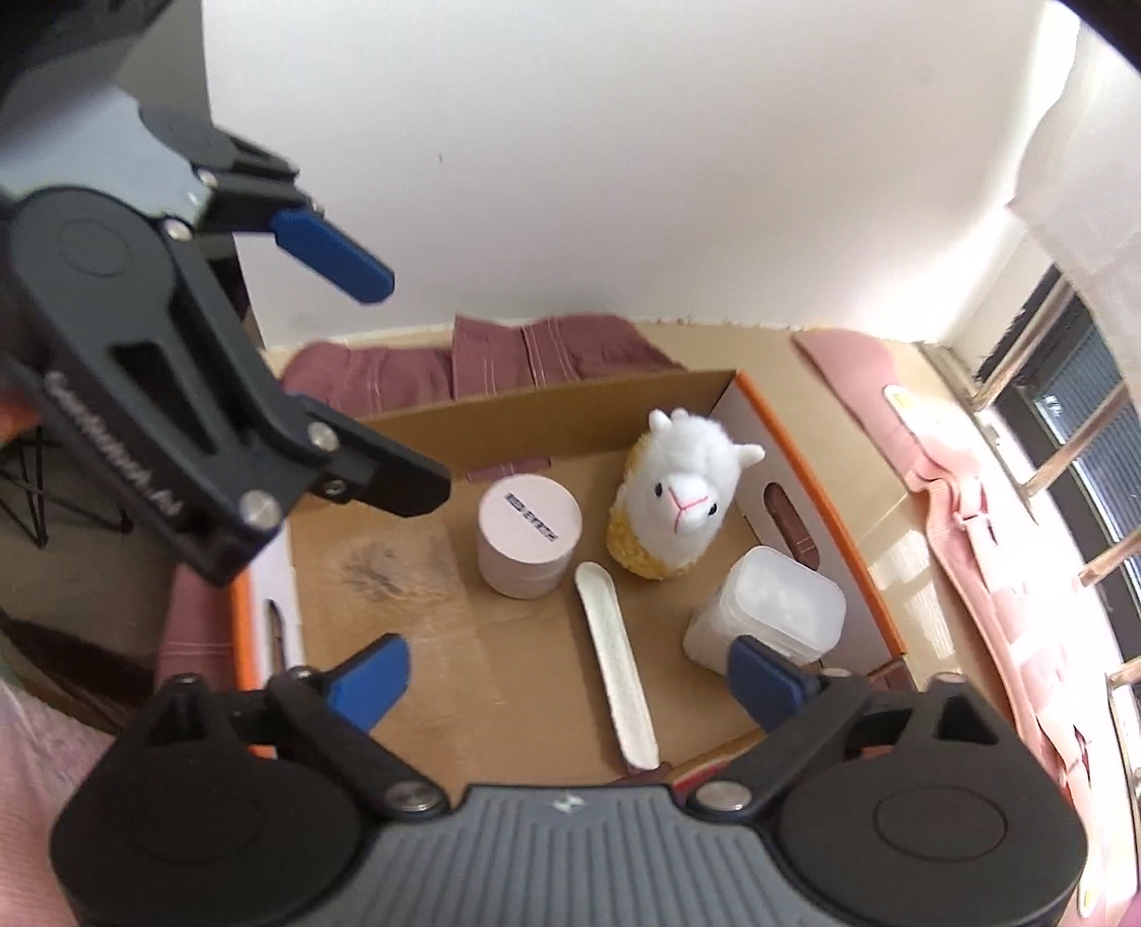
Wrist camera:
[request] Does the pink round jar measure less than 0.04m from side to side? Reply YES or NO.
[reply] NO
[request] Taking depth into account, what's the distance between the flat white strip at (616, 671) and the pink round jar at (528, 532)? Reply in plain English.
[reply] About 0.097m.
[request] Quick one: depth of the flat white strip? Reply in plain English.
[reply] It's roughly 0.305m from the lens.
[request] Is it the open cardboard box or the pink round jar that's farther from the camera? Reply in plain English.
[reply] The open cardboard box.
